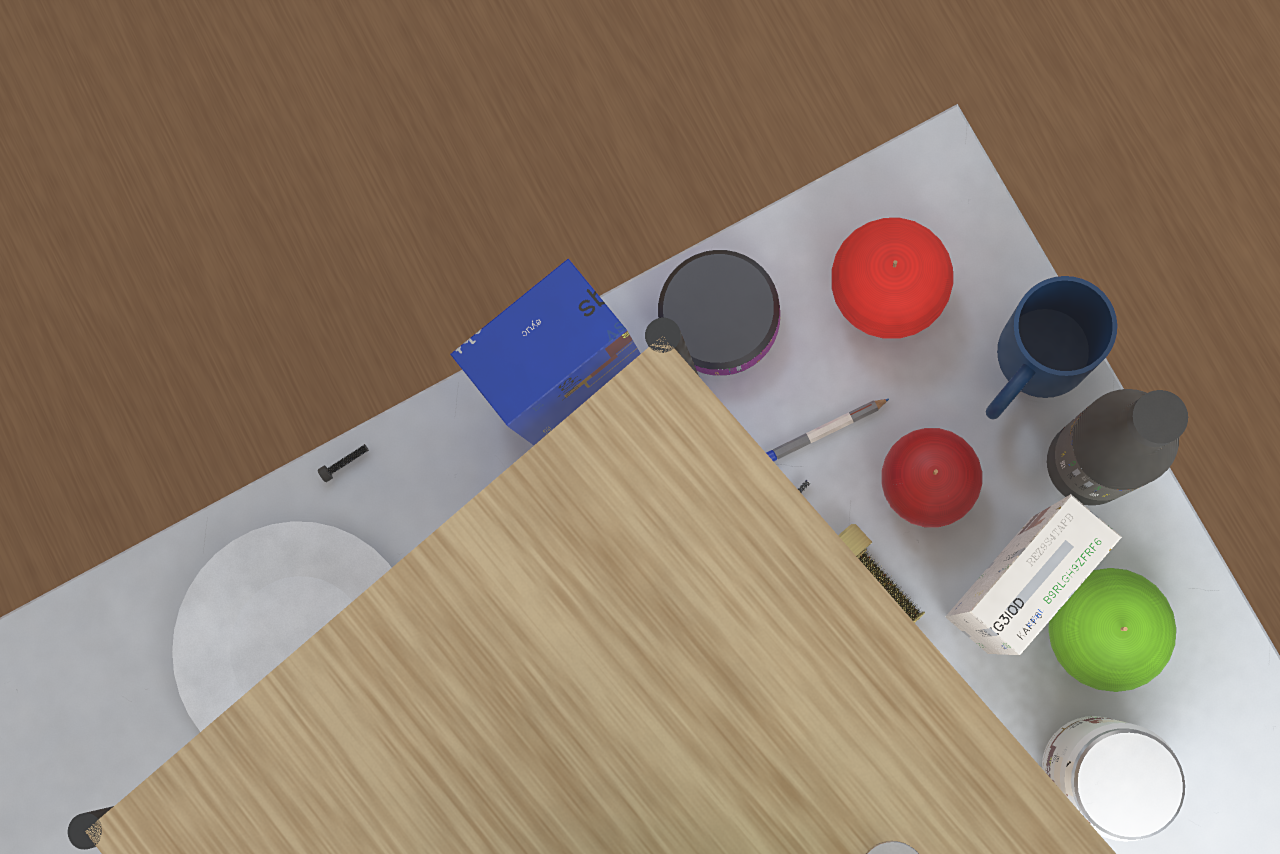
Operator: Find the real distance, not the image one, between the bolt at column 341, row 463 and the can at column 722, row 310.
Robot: Approx. 29.5 cm.
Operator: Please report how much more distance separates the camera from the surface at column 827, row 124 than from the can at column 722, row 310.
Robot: Approx. 88.9 cm.
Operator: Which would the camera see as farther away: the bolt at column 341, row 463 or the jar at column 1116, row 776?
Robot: The bolt.
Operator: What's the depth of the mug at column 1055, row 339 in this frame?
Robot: Approx. 115.8 cm.
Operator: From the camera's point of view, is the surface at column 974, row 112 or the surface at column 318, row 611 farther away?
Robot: The surface at column 974, row 112.
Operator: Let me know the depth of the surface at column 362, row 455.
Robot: Approx. 120.1 cm.
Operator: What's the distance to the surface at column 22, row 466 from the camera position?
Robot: Approx. 209.0 cm.
